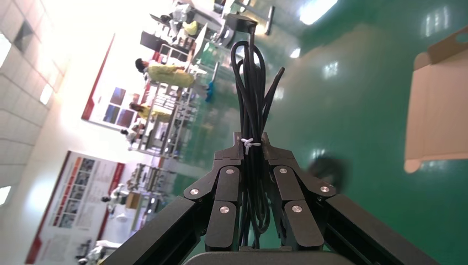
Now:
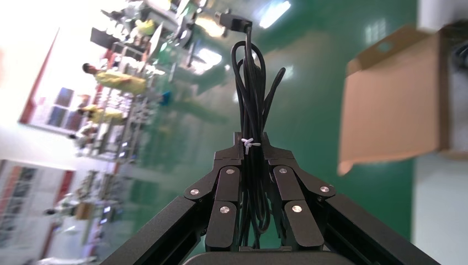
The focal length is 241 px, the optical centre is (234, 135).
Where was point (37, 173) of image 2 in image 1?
[94, 164]
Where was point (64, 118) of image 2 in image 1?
[117, 116]
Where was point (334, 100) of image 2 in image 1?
[396, 96]
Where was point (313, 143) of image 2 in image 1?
[372, 140]
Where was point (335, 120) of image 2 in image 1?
[398, 117]
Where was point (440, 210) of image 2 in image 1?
out of view
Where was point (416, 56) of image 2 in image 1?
out of view
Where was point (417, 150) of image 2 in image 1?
out of view
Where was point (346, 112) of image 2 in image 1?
[413, 108]
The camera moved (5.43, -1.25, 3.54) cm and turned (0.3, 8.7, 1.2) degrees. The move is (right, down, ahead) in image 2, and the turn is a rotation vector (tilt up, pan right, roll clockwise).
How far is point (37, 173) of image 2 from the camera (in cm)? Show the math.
In image 1: (94, 164)
Lens distortion: small
Corrected for the turn = (94, 164) rotated by (-0.3, -8.7, -1.2) degrees = (40, 172)
Shift in x = 40 - 37 = 3 px, too small to triangulate
Depth: about 441.6 cm
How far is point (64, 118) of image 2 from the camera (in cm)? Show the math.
In image 1: (117, 116)
Lens distortion: small
Corrected for the turn = (117, 116) rotated by (-0.3, -8.7, -1.2) degrees = (67, 119)
Shift in x = 67 - 64 = 3 px, too small to triangulate
Depth: about 455.5 cm
